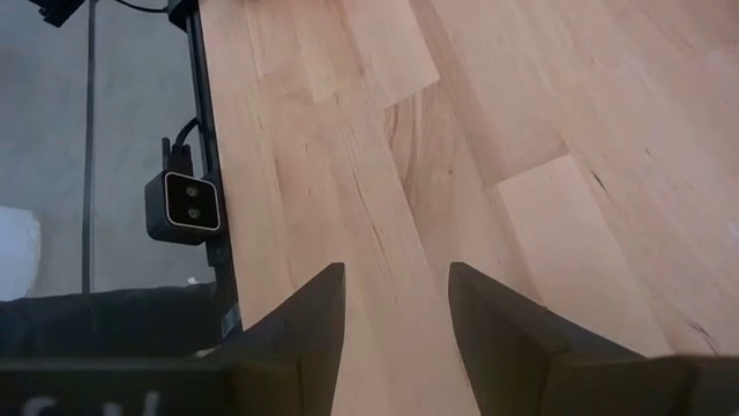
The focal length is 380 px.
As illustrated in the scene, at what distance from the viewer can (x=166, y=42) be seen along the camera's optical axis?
6.630ft

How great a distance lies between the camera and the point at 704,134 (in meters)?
0.169

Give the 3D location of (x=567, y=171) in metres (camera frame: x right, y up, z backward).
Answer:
(0.105, 0.020, -0.193)

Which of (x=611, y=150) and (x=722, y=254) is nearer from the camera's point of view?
(x=722, y=254)

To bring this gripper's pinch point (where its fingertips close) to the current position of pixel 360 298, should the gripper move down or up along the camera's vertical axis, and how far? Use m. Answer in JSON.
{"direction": "down", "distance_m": 0.036}

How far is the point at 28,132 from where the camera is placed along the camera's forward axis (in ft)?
8.625

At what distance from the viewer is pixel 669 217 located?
6.67 inches

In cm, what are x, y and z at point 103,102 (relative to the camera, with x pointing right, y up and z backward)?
(-156.0, 65.2, -222.4)

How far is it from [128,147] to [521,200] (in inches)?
89.08

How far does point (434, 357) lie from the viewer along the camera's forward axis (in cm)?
20.7

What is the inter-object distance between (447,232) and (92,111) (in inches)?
107.46

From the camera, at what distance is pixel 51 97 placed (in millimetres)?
2571

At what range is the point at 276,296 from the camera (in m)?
0.267

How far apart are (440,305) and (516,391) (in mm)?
144

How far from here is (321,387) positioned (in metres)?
0.073

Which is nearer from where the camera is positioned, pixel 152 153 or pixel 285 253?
pixel 285 253

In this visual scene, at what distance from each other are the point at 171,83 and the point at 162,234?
1.983 meters

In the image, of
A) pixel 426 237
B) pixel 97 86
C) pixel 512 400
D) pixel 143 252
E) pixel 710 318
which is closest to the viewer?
pixel 512 400

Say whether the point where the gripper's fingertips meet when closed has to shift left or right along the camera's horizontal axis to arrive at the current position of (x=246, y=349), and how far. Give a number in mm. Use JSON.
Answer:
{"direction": "left", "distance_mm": 29}

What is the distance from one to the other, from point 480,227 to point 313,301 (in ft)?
0.496

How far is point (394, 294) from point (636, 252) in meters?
0.124

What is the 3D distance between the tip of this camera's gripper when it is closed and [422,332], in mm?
117

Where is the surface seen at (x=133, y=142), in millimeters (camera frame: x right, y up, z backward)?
(-1227, 364, -1981)

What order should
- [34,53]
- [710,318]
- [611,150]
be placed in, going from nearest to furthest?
[710,318]
[611,150]
[34,53]

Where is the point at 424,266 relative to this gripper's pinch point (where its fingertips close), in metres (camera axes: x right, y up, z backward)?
(0.025, -0.014, -0.110)

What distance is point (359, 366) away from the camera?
227 mm

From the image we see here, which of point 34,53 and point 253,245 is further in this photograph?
point 34,53
